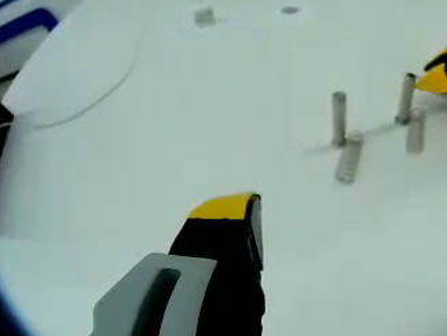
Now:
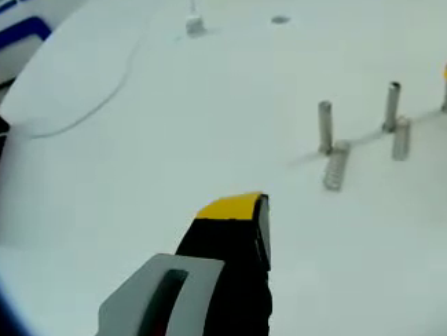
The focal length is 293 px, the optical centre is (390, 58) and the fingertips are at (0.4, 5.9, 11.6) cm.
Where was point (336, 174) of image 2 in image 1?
[349, 166]
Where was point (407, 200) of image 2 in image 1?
[420, 194]
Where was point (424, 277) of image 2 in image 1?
[434, 274]
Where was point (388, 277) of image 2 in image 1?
[399, 273]
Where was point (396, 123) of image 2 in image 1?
[410, 115]
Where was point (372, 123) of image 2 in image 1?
[386, 114]
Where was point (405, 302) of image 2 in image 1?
[414, 299]
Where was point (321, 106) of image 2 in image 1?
[335, 96]
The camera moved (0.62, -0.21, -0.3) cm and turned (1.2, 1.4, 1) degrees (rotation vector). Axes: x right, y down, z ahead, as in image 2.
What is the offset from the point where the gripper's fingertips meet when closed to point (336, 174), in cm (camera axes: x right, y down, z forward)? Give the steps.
Match in image 1: (349, 166)
Lens distortion: small
Corrected for the turn = (349, 166) rotated by (-1.2, -1.4, -1) degrees = (343, 174)
Shift in x = 343 - 336 = 7 px, too small to triangulate
Estimated depth ~ 24.6 cm
Right of the camera ~ -4.9 cm
Down from the camera ~ 10.5 cm
Offset = (right, down, depth) - fingertips = (-4.9, 10.5, 24.6) - (0.4, 5.9, 11.6) = (-5.3, 4.6, 13.0) cm
Would the fingertips close on that exact spot? no
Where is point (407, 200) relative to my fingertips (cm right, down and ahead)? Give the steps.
Match in image 1: (420, 194)
Lens distortion: too large to triangulate
Estimated depth ~ 23.2 cm
Right of the camera ~ 1.5 cm
Down from the camera ~ 12.3 cm
Offset = (right, down, depth) - fingertips = (1.5, 12.3, 23.2) - (0.4, 5.9, 11.6) = (1.1, 6.4, 11.6) cm
Would the fingertips close on that exact spot? no
